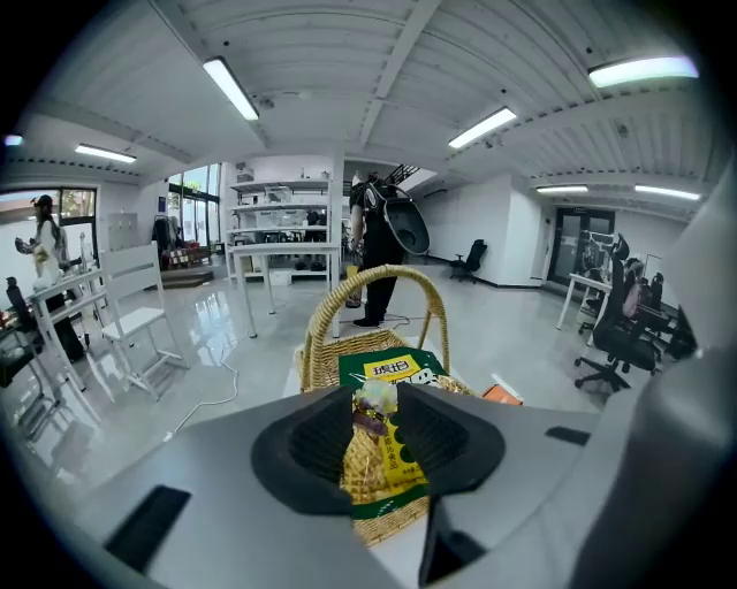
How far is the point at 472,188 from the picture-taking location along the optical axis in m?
3.742

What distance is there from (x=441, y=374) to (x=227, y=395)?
1.143 metres

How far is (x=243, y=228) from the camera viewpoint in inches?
109.25

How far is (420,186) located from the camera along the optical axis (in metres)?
4.562

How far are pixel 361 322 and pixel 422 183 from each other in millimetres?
4640

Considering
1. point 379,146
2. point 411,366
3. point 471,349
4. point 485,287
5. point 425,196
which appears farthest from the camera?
point 425,196

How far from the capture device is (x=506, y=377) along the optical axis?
1.006m

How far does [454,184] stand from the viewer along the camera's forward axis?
4.210 m

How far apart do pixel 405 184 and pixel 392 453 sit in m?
6.252

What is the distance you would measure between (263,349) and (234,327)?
56.3 centimetres

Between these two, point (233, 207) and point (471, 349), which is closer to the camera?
point (471, 349)

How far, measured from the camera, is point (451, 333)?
165.0 centimetres

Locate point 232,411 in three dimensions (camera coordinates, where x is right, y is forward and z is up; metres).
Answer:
(-0.715, 0.644, -0.577)

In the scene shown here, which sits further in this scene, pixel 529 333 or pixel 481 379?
pixel 529 333

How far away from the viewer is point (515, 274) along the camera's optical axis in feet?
11.719

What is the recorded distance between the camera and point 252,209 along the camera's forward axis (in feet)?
8.495

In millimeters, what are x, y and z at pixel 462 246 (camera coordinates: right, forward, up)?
(2546, 4462, 1471)

